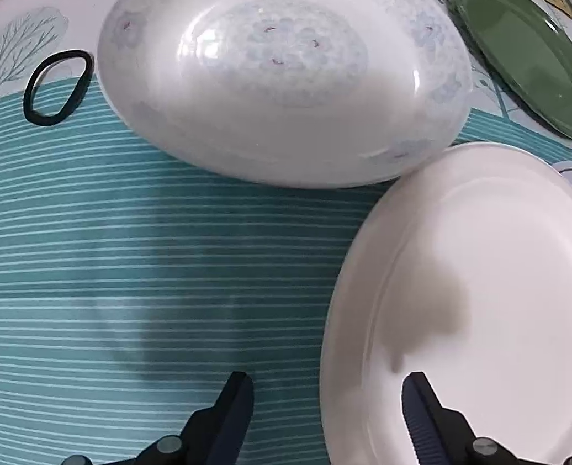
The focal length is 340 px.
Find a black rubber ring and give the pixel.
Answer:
(56, 85)

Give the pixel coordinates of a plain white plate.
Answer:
(486, 307)

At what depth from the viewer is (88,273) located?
0.349 feet

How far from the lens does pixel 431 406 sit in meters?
0.079

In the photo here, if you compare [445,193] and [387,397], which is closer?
[387,397]

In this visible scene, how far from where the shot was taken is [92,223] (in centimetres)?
11.0

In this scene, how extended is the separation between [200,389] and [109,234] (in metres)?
0.063

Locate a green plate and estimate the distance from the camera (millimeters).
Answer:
(525, 52), 178 millimeters

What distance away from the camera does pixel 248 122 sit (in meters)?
0.128

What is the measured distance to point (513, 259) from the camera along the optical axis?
13.6cm

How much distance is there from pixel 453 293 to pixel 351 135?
78 mm

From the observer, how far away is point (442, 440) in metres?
0.064

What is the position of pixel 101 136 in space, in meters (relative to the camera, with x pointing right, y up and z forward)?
(-0.074, 0.041, 0.118)

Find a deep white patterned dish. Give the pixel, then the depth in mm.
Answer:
(283, 58), 139 mm

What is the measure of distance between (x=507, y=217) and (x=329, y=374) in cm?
11.4

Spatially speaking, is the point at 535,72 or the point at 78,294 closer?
the point at 78,294

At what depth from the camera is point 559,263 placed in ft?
0.467

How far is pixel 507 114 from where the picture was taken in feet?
0.524

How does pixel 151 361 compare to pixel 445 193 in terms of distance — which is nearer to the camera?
pixel 151 361

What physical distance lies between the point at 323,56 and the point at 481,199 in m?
0.099

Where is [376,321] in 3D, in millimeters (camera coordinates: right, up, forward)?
(33, -32, 119)
